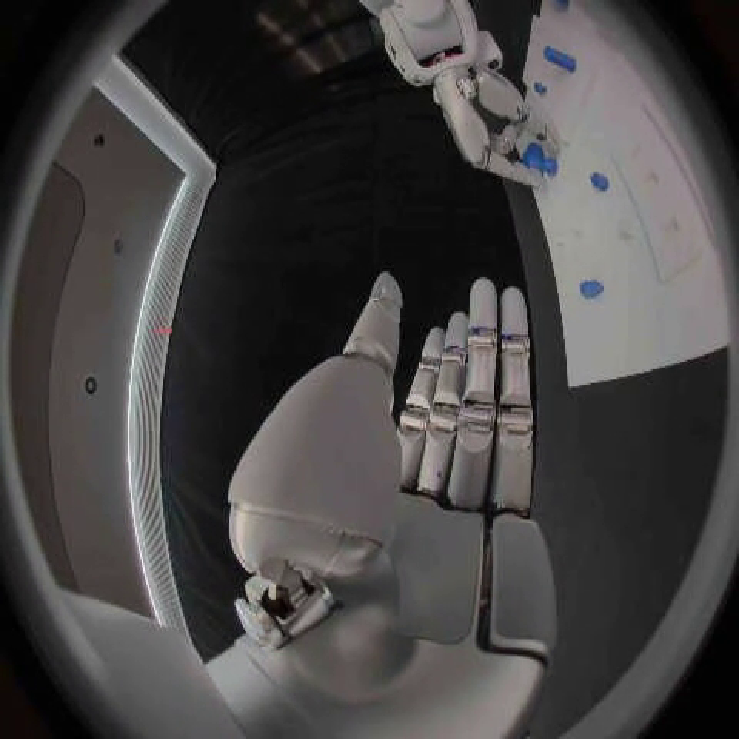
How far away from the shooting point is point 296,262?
0.869 meters

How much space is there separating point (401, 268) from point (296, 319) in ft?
1.441

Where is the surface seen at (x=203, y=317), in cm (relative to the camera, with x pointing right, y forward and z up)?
(-95.9, 95.5, 25.0)

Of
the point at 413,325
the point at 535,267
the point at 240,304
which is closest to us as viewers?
the point at 535,267

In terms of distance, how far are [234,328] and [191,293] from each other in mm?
564

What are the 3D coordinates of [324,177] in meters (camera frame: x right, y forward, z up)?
(-0.269, 0.938, 0.839)

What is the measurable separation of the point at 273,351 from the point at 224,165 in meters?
1.822

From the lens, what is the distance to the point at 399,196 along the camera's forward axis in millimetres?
765

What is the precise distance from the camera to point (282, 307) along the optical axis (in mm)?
843

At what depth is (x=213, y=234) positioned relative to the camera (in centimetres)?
108.3

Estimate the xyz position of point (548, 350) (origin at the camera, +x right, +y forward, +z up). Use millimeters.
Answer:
(262, 255, 28)

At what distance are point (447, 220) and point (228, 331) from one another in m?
1.052

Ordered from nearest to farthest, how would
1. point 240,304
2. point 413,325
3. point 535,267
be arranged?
1. point 535,267
2. point 413,325
3. point 240,304

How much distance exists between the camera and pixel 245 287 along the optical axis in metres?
0.918

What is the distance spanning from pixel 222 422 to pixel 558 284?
1.148 m

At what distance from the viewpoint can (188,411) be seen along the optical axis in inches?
34.20

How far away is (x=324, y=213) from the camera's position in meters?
0.884

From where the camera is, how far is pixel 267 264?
2.995ft

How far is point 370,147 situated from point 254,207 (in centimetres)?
74.3

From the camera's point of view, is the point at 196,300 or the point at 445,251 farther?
the point at 196,300

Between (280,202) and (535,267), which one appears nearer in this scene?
(535,267)

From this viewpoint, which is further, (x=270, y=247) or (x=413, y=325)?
(x=270, y=247)

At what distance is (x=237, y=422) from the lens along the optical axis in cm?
79.0
